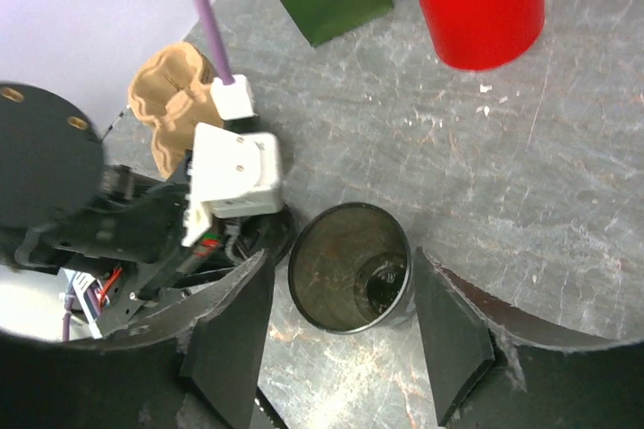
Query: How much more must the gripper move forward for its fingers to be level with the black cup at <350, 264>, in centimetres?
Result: 8.7
